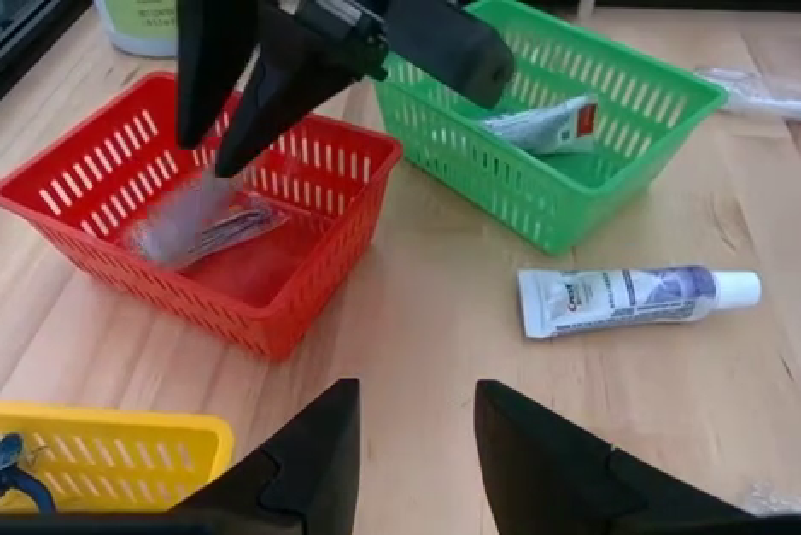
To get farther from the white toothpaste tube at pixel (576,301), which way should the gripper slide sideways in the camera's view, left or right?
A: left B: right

A

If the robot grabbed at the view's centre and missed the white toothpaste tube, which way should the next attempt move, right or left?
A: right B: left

A

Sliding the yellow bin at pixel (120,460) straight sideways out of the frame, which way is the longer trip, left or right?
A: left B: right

B

